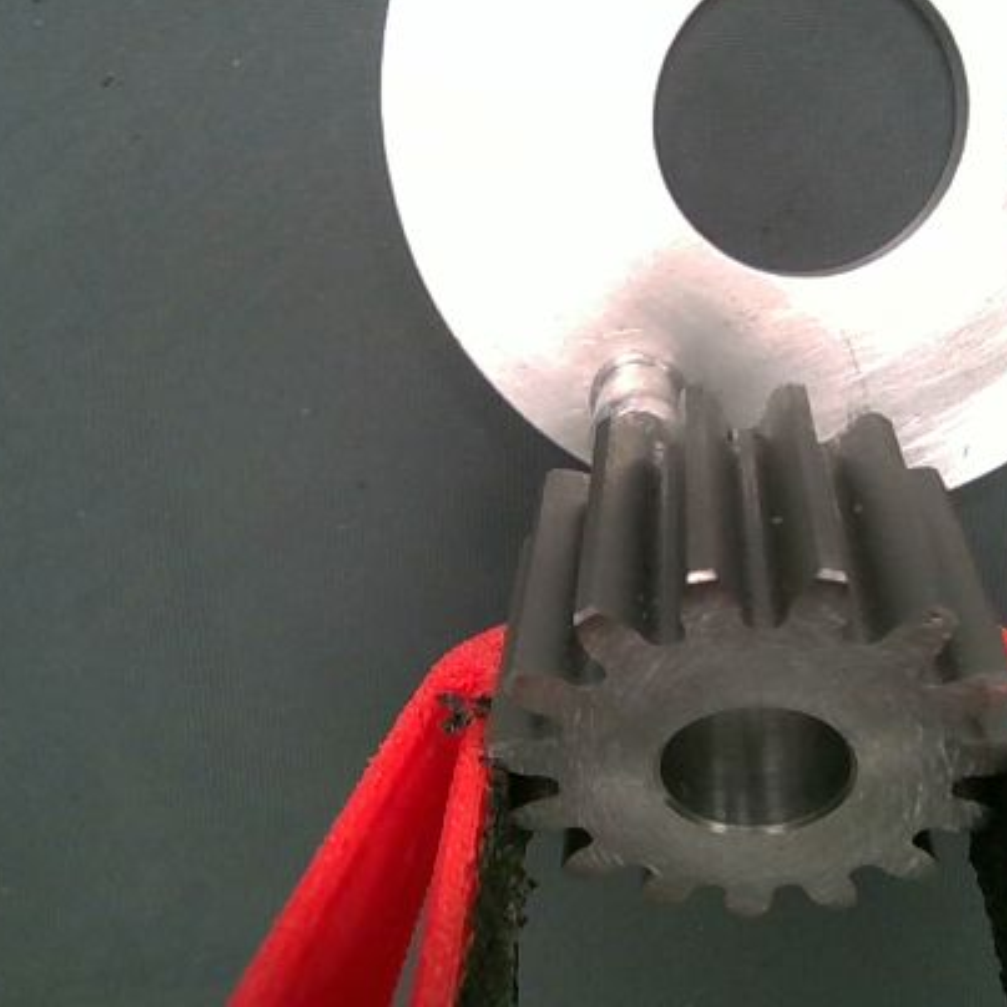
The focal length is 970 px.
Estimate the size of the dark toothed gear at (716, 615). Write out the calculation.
Real span ≈ 4.7 cm
Edge pixels: (638, 412), (827, 903)
Span in pixels = √((827 - 638)² + (903 - 412)²) = 526 px
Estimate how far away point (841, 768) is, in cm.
7.7
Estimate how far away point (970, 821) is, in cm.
7.7
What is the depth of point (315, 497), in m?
0.177
